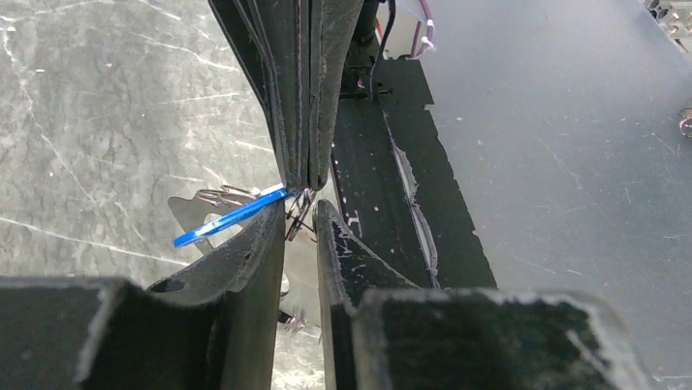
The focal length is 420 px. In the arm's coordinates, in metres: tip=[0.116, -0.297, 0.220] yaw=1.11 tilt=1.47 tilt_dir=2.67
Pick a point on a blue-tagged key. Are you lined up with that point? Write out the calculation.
Blue-tagged key: at (277, 195)
Going straight down, the gripper lands at: (300, 208)
Gap right in the picture ≈ -0.008 m
Gap up in the picture ≈ 0.000 m
Picture right, in the arm's axes = (cos(yaw), sin(yaw)) = (cos(1.11), sin(1.11)) = (0.445, 0.896)
Picture up, in the arm's axes = (-sin(yaw), cos(yaw)) = (-0.896, 0.445)
Move = gap right × picture right + gap up × picture up = -0.008 × (0.445, 0.896) + 0.000 × (-0.896, 0.445) = (-0.004, -0.007) m
Goal = tip + move = (0.116, -0.297) + (-0.004, -0.007) = (0.112, -0.304) m
Length of the move = √((-0.004)² + (-0.007)²) = 0.008 m
Lined up (within 0.02 m)? 0.008 < 0.02, so yes
